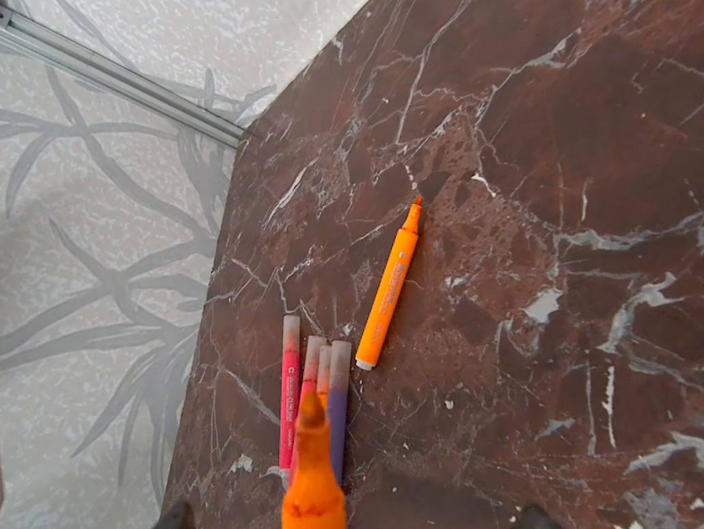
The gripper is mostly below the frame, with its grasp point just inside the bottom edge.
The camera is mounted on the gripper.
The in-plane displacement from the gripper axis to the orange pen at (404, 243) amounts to 43 mm right and 52 mm down.
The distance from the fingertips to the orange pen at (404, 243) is 249 mm.
